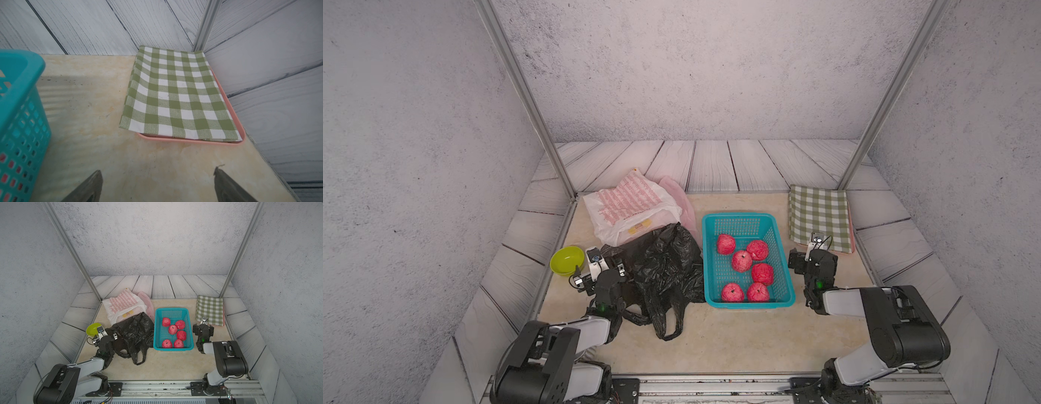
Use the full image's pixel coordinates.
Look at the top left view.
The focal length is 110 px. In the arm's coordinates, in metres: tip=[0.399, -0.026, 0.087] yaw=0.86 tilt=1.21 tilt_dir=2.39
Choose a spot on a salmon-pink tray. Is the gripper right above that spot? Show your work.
Salmon-pink tray: at (192, 140)
Where the gripper would land: (152, 188)
Offset right in the image ≈ 0.061 m
Offset up in the image ≈ 0.061 m
Image right, in the arm's axes = (cos(yaw), sin(yaw)) = (cos(0.86), sin(0.86)) = (0.652, 0.758)
Image up, in the arm's axes = (-sin(yaw), cos(yaw)) = (-0.758, 0.652)
Move = offset right * image right + offset up * image up = 0.061 * (0.652, 0.758) + 0.061 * (-0.758, 0.652) = (-0.006, 0.086) m
Goal = tip + move = (0.399, -0.026) + (-0.006, 0.086) = (0.393, 0.060) m
Distance to move = sqrt((-0.006)^2 + 0.086^2) = 0.086 m
Lined up (within 0.02 m)? 0.086 >= 0.02, so no
